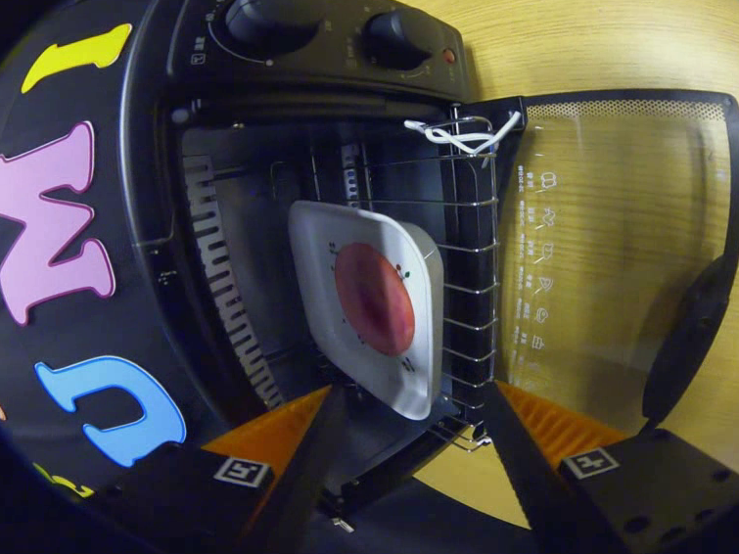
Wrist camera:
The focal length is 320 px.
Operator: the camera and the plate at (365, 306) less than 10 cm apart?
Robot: no
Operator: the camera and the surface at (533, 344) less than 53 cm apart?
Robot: yes
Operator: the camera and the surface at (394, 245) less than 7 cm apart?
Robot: no
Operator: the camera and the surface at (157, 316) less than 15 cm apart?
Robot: yes
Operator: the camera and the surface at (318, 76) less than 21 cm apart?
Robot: yes
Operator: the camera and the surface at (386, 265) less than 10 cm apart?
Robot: no
